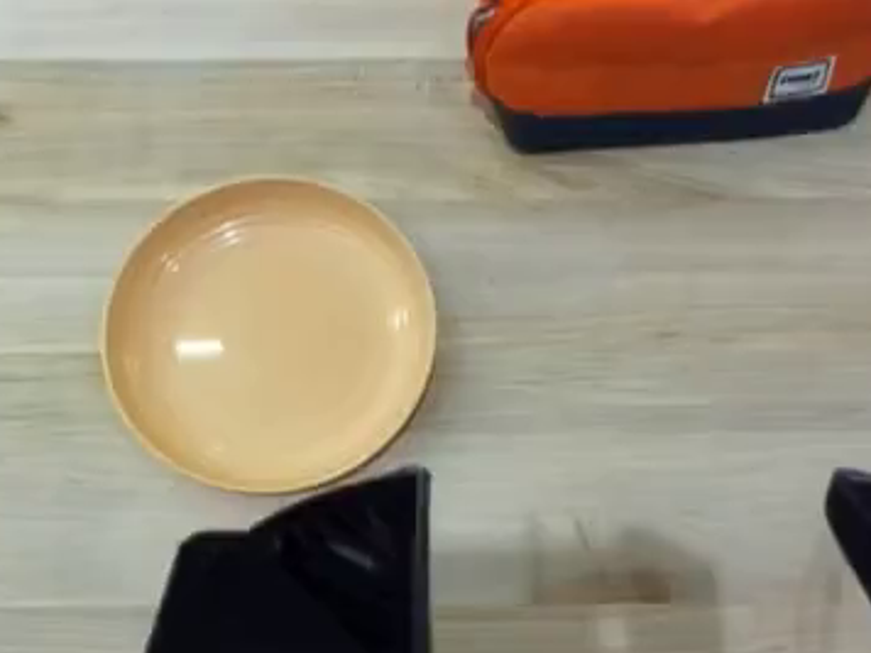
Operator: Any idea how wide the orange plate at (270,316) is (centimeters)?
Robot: 17.3 centimeters.
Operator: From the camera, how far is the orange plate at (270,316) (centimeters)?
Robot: 49.6 centimeters.
